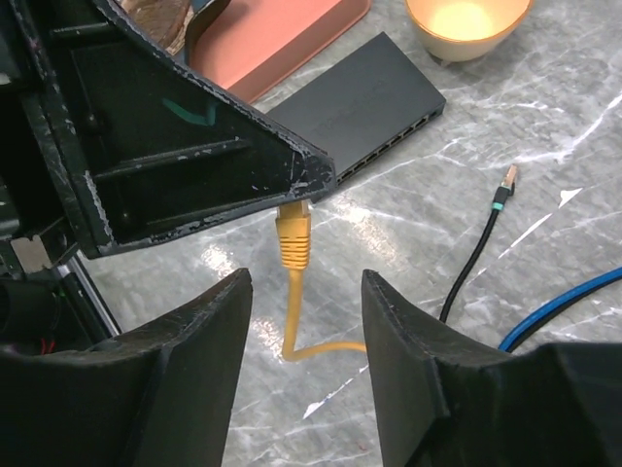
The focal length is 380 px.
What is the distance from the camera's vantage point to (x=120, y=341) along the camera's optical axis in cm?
7.9

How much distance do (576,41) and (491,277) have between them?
0.252 metres

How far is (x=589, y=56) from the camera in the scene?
1.206ft

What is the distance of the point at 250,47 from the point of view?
412mm

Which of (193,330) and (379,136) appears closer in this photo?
(193,330)

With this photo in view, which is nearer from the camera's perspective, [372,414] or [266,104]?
[372,414]

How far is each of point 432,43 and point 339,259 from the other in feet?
0.706

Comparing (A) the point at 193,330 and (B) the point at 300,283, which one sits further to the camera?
(B) the point at 300,283

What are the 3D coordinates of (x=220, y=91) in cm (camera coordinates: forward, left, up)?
(12.2, 3.1, 4.4)

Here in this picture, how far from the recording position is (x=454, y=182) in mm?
363

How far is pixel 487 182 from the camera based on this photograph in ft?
1.175

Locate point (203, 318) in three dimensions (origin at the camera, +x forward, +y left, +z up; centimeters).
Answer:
(9.4, 2.8, -2.1)

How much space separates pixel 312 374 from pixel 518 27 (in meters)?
0.399

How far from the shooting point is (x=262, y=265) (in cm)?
37.6

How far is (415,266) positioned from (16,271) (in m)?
0.306

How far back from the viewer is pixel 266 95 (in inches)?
16.37

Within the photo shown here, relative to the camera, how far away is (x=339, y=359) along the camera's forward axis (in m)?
0.346
